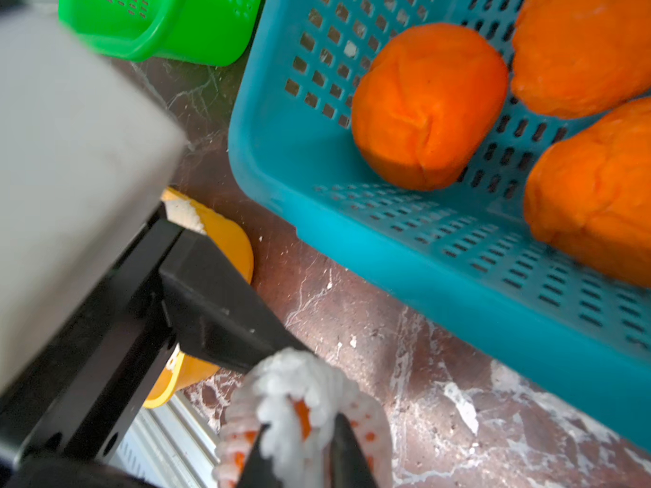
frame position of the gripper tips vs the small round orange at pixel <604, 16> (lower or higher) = Lower.
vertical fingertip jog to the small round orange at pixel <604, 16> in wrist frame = 10.5 centimeters up.
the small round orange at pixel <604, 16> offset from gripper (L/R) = 10.6 centimeters to the right.
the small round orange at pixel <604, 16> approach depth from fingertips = 7.3 centimeters.
